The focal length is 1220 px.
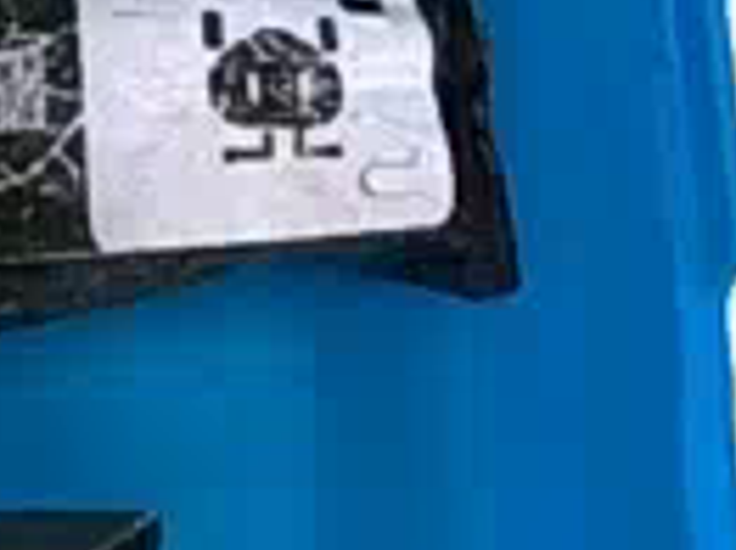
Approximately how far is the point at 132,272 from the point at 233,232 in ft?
0.06

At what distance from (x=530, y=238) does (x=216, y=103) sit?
0.254 ft

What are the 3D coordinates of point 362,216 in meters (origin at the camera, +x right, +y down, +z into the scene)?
(0.000, -0.011, 0.231)

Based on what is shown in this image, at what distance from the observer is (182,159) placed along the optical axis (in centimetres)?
21.7

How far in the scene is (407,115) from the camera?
0.23 m

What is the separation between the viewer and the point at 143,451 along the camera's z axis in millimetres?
258

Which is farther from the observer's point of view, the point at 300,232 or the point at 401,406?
the point at 401,406

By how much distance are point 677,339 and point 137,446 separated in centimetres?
10.9

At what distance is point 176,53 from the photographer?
216 millimetres

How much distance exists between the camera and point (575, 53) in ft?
0.80

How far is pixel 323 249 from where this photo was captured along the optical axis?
23.1cm

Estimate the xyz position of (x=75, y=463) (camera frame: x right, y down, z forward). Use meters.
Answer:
(-0.054, 0.035, 0.252)

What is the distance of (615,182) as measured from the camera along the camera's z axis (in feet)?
0.79

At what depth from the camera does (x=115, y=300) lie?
0.22 metres

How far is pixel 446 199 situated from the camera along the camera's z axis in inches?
9.45

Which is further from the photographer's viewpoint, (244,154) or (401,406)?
(401,406)

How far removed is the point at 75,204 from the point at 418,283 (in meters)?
0.07

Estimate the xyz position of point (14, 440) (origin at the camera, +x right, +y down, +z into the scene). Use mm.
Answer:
(-64, 30, 247)

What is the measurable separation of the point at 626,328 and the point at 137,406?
9.8 cm

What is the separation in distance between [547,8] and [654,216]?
0.163 feet
